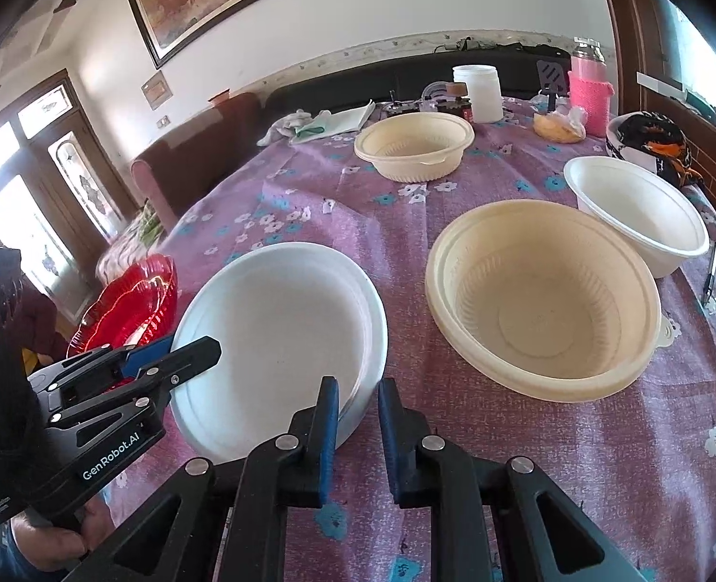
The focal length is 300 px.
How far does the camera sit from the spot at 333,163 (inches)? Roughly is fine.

17

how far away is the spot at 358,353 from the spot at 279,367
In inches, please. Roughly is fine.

2

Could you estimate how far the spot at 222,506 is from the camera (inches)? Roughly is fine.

2

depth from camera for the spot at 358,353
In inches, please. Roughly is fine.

6

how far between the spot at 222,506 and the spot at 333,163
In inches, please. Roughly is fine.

18

